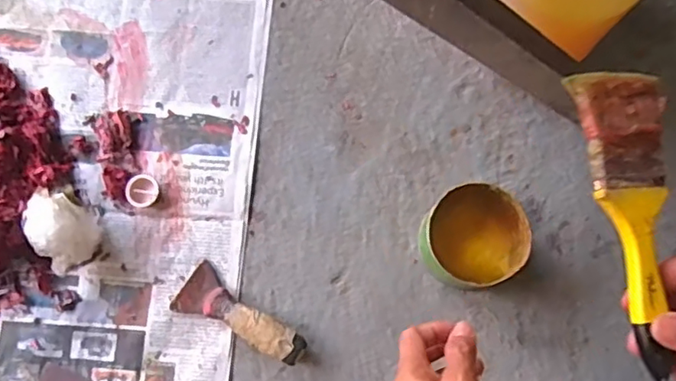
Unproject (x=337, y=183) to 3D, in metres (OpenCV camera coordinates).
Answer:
(0.000, -0.008, 0.639)

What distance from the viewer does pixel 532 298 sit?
24.20 inches

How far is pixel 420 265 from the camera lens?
2.034 ft

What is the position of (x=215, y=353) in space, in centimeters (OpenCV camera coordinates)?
(-12.5, 16.6, 59.4)

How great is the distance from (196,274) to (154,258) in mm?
47

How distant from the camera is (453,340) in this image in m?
0.438

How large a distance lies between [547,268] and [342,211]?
0.226m

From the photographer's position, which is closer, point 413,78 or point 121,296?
point 121,296

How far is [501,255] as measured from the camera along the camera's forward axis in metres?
0.608

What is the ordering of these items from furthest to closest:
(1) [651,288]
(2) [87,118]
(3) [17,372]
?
(2) [87,118] → (3) [17,372] → (1) [651,288]

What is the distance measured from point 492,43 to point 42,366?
1.741ft

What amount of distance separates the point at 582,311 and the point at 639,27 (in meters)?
0.324

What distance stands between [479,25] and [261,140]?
27.4 centimetres

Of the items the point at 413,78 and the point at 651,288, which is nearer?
the point at 651,288

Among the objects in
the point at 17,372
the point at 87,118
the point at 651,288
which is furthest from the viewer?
the point at 87,118

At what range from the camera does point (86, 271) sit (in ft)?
1.980

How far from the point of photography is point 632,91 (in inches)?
15.37

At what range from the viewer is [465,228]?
0.603 meters

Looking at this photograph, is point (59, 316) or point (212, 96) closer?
point (59, 316)

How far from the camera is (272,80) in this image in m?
0.661

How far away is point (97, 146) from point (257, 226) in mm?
192

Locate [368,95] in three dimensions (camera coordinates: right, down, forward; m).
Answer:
(0.034, -0.106, 0.661)

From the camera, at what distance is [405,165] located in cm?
64.6
